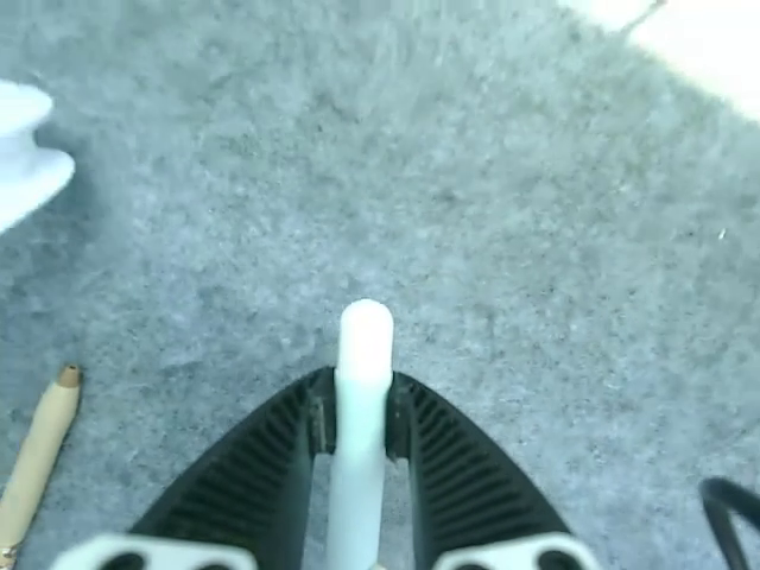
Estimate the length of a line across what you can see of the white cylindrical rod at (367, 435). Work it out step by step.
True size ≈ 1.2 cm
Edges: (337, 434), (384, 436)
Size in pixels = sqrt((384 - 337)^2 + (436 - 434)^2) = 47 px
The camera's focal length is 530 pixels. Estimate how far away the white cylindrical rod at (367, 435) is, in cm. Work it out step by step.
Distance from the camera = focal length * true size / size in pixels = 530 * 1.2 / 47 = 13.5 cm
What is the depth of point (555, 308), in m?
0.17
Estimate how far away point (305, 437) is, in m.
0.11
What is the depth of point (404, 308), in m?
0.17
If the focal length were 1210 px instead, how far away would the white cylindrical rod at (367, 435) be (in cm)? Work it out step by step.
Distance from the camera = focal length * true size / size in pixels = 1210 * 1.2 / 47 = 30.9 cm
